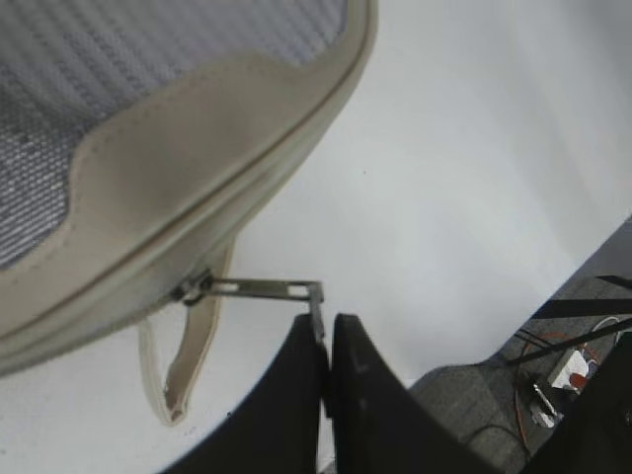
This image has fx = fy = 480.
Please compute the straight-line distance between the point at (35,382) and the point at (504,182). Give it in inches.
~13 inches
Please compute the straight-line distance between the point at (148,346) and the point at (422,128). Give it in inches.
~9 inches
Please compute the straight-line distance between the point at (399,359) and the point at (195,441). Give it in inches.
~5 inches
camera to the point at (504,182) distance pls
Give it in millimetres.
~376 millimetres
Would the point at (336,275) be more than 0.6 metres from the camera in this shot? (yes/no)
No
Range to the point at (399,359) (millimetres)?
~309 millimetres
